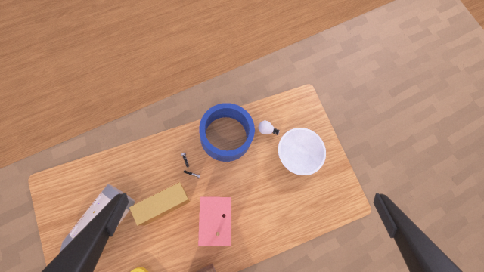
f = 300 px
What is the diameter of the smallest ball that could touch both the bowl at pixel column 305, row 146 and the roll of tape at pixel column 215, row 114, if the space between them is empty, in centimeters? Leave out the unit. 4.8
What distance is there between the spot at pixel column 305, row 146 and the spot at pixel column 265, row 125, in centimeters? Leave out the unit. 8.7
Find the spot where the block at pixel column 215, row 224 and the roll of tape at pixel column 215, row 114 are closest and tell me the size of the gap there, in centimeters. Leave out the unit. 6.9
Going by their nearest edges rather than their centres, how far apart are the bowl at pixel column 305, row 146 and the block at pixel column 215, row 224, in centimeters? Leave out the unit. 11.0
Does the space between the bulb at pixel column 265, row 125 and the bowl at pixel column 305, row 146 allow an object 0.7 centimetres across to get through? yes
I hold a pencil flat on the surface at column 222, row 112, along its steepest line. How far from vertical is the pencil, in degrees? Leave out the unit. 1
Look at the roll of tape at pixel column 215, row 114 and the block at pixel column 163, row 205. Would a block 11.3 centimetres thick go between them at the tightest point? no
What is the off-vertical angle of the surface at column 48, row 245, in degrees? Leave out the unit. 90
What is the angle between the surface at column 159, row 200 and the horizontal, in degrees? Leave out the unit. 0
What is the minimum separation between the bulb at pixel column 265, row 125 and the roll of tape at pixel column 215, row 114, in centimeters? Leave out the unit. 1.3
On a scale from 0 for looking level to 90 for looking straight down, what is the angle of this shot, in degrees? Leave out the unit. 73
